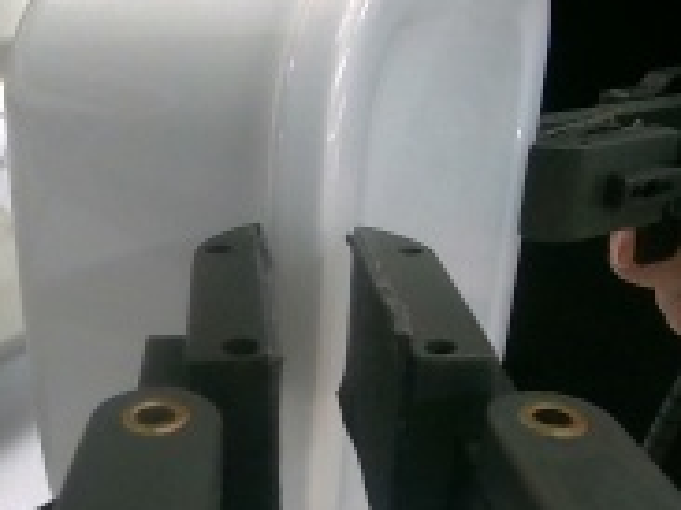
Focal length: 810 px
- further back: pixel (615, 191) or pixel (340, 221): pixel (615, 191)
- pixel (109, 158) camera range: 145 mm
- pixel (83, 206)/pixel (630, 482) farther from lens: pixel (83, 206)
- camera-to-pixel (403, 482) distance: 86 mm
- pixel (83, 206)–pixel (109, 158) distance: 13 mm
